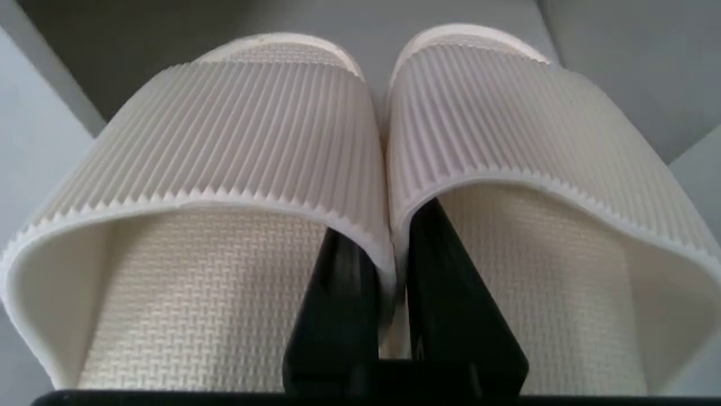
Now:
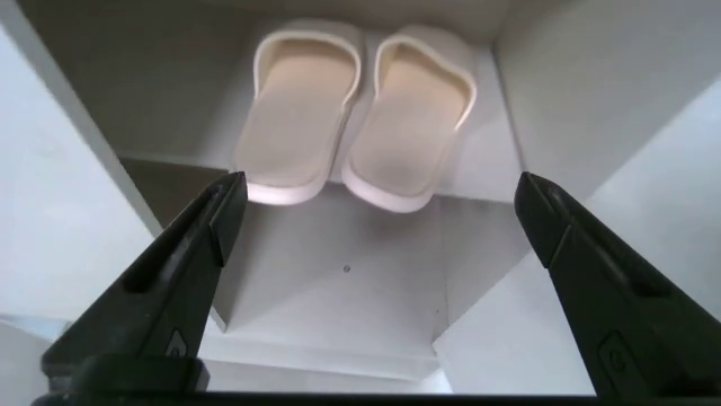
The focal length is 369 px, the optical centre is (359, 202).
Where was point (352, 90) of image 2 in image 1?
moved
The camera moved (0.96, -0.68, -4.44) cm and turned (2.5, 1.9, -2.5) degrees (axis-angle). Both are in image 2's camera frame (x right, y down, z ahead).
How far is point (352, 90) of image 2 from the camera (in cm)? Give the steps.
Same point in image 1: it moved, so can't triangulate
Depth: about 28.7 cm
